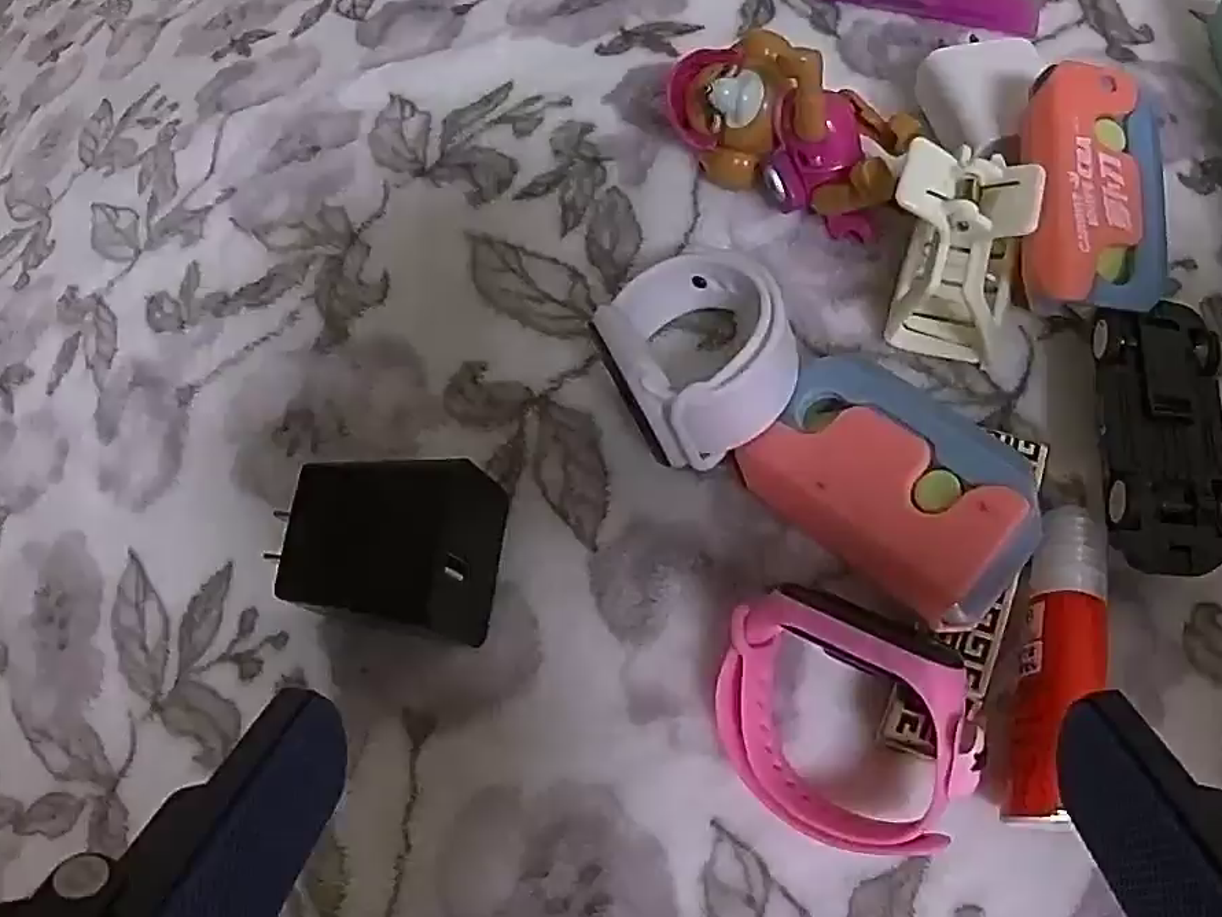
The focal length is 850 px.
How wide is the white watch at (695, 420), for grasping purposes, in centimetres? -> 4
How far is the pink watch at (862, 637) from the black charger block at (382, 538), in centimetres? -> 11
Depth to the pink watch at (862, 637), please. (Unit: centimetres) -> 17
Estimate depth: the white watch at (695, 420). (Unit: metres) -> 0.19
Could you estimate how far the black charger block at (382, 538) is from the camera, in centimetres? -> 19
